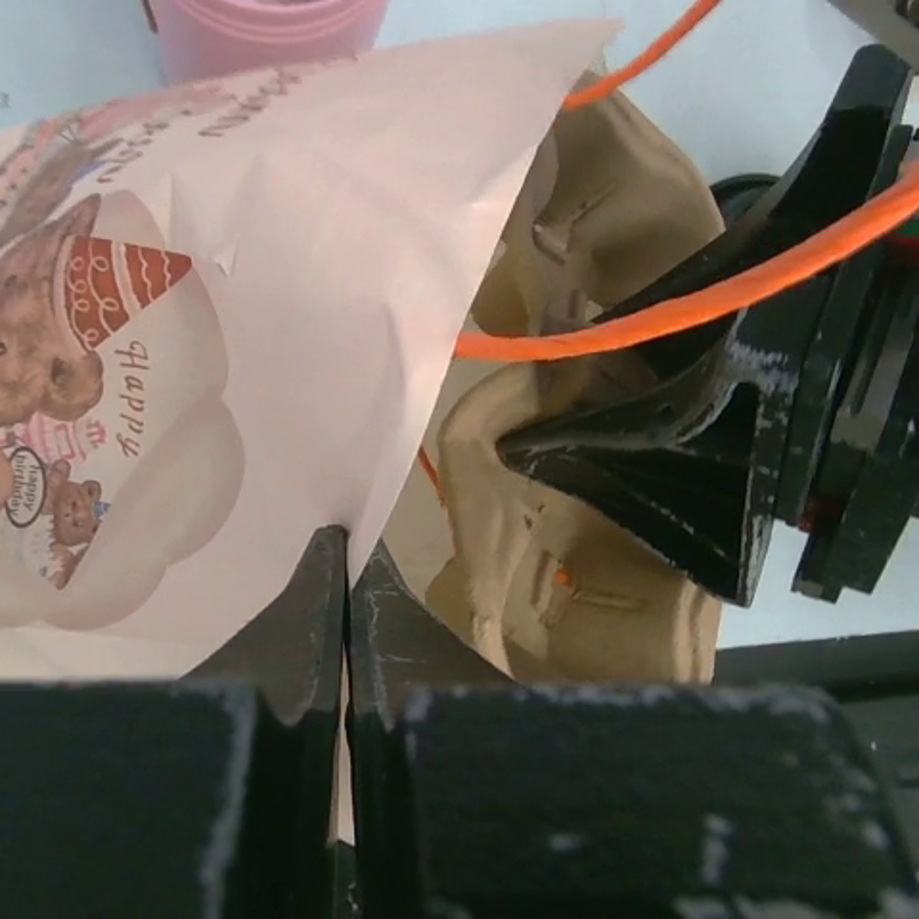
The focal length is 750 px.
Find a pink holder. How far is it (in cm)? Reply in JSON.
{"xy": [209, 37], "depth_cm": 28.2}
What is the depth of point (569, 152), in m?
0.243
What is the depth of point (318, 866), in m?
0.062
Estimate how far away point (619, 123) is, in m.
0.233
